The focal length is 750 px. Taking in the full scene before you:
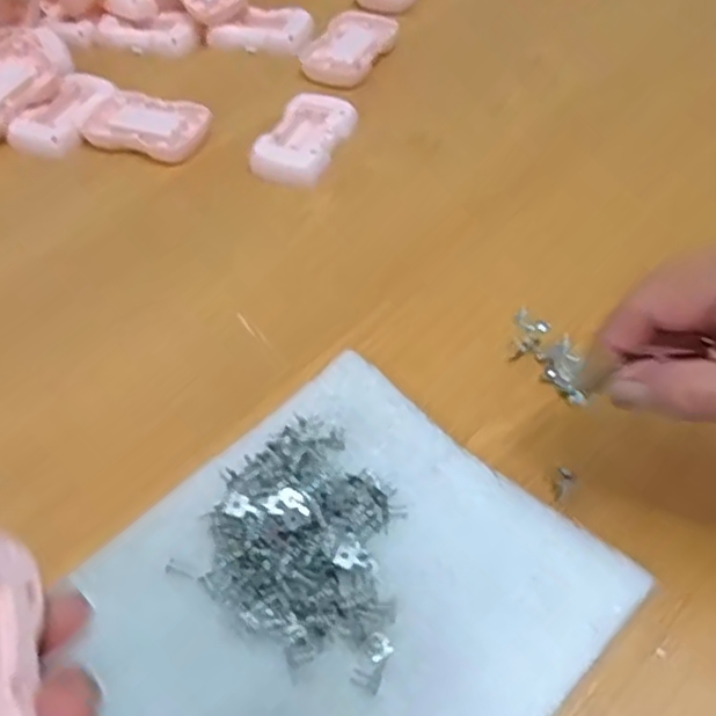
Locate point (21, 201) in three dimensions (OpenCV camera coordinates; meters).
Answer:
(-0.237, -0.111, 0.527)

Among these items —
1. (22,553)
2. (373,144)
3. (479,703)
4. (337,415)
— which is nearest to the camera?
(22,553)

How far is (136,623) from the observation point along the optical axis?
316 mm

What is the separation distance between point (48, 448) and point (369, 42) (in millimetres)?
417

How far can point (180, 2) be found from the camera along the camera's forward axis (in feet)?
2.099

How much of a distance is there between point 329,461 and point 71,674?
0.545ft

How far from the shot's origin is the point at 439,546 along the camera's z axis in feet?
1.097

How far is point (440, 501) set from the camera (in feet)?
1.141

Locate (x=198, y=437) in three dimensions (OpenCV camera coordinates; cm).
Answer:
(-8.3, 4.1, 38.9)

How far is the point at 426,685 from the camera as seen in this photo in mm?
300

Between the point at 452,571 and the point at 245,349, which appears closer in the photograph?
the point at 452,571

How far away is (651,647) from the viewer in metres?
0.312

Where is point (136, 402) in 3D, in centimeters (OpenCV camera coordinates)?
(-12.1, 2.4, 40.7)

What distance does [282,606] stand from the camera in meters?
0.312

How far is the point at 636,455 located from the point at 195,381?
9.26 inches

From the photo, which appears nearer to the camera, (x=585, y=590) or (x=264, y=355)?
(x=585, y=590)

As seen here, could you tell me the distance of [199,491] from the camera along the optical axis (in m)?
0.356

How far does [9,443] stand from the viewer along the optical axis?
1.258 feet

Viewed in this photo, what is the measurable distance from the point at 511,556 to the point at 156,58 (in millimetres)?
516

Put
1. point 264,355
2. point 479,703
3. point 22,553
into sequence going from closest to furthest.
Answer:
point 22,553 < point 479,703 < point 264,355

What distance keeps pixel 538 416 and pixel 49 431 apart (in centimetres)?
25.4

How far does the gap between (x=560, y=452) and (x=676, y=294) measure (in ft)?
0.426

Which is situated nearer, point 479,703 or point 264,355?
point 479,703
